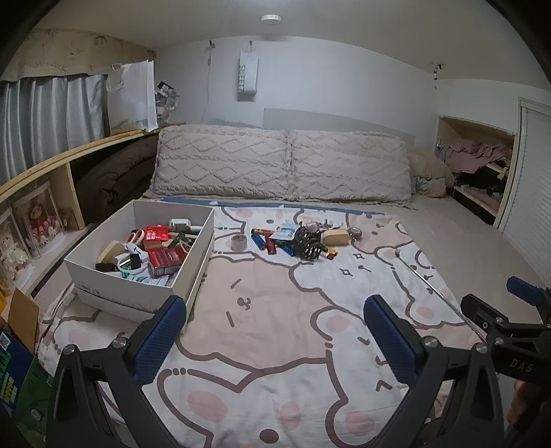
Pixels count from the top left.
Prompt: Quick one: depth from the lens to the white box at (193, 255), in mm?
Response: Around 374 mm

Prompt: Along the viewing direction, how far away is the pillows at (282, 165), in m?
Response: Around 0.936 m

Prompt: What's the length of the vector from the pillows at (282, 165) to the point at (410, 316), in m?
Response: Around 0.800 m

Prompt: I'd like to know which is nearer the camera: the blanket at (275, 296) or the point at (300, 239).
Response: The blanket at (275, 296)

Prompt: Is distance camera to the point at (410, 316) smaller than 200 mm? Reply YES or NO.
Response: NO

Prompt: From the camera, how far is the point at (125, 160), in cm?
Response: Around 64.0 cm

